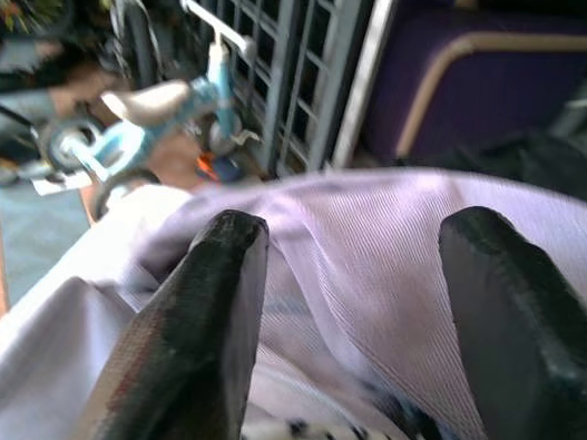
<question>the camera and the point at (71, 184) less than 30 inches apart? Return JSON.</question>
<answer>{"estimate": false}</answer>
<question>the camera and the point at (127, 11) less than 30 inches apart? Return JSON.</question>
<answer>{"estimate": false}</answer>
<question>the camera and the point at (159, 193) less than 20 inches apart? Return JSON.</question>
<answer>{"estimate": true}</answer>
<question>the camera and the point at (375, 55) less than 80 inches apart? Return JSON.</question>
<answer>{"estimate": true}</answer>
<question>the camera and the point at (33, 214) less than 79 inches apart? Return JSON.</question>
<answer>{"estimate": true}</answer>
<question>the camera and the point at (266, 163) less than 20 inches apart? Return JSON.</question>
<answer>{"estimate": false}</answer>
